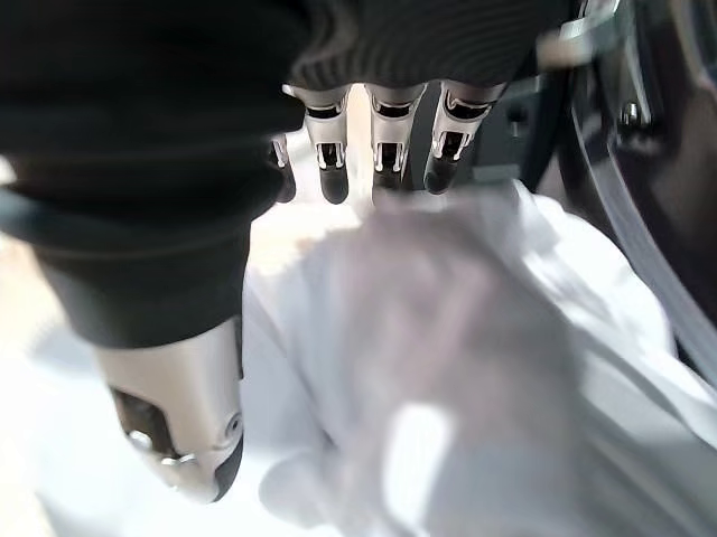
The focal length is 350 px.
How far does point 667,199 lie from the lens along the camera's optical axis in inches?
5.55

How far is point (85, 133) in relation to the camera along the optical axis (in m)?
0.041

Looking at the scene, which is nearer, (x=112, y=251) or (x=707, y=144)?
(x=112, y=251)

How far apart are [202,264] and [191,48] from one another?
0.098 ft

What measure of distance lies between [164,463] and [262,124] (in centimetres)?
7.2

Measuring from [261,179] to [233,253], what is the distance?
0.013m

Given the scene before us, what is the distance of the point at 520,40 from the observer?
6.5cm

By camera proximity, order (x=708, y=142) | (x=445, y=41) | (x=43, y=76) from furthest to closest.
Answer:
(x=708, y=142) > (x=445, y=41) > (x=43, y=76)

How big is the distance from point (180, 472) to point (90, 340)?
0.124ft

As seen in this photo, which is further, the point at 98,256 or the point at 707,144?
the point at 707,144

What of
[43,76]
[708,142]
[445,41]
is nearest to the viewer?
[43,76]

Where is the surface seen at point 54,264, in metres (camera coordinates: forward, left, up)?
(0.051, 0.041, 0.003)

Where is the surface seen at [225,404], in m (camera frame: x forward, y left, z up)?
(0.077, 0.025, -0.026)

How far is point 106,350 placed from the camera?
6.2 centimetres

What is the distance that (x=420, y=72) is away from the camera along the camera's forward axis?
69mm

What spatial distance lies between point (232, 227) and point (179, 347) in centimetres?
2.4

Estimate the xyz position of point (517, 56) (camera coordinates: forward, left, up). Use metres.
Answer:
(0.069, -0.034, 0.045)

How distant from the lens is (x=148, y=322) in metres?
0.059

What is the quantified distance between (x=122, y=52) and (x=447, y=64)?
0.055 m

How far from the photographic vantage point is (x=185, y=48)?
41 mm

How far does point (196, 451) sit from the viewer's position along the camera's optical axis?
0.077 meters

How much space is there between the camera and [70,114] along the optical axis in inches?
1.55

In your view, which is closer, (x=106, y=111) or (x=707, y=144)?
(x=106, y=111)
